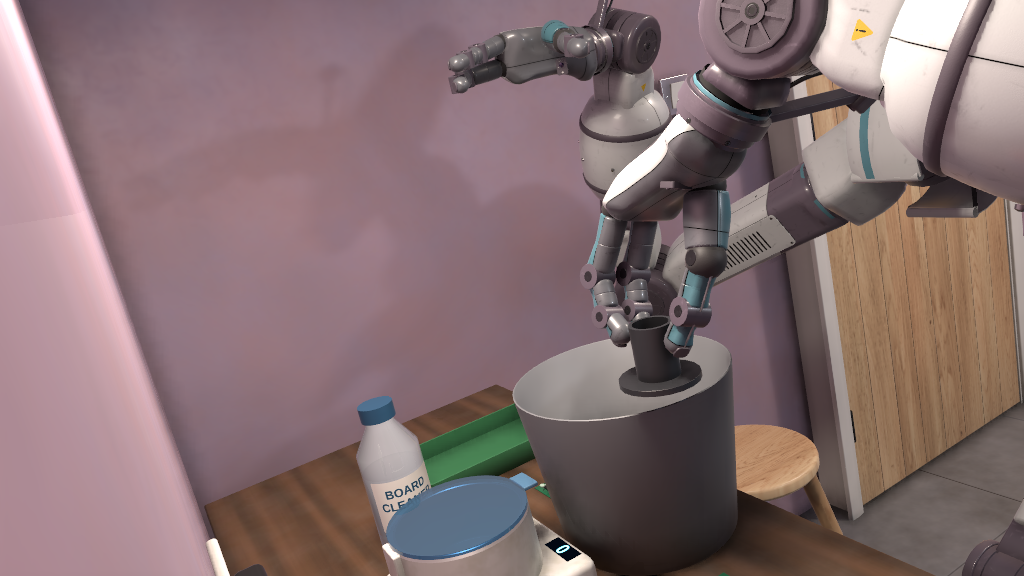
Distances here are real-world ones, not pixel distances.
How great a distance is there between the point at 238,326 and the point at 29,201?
1.284 metres

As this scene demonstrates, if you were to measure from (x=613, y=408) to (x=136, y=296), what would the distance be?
84.0 cm

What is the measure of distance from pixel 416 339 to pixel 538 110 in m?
0.540

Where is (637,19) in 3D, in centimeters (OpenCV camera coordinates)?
(16.9, -36.1, 100.8)

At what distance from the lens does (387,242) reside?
1437 millimetres

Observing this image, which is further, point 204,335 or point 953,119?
point 204,335

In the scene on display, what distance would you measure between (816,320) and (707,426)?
4.653 feet

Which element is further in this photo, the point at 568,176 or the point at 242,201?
the point at 568,176

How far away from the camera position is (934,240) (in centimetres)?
209.1

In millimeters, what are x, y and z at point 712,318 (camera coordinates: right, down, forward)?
(497, 76, 1859)

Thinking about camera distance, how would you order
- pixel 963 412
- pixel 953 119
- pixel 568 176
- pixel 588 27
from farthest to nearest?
pixel 963 412 > pixel 568 176 > pixel 588 27 > pixel 953 119

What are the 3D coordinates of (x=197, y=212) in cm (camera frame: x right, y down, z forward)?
(-53.3, -12.8, 127.0)

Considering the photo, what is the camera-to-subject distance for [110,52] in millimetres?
1188

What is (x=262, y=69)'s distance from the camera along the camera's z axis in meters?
1.300

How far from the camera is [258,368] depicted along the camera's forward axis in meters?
1.342

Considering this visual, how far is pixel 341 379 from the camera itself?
141.7 cm

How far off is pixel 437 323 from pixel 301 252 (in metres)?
0.305

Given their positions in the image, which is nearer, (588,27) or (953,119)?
(953,119)

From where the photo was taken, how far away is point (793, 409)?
6.662 feet

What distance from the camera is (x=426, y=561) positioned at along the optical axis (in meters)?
0.621

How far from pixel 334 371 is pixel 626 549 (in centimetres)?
84.9

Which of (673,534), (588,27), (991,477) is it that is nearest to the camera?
(673,534)

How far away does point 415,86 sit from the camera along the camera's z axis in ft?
4.710
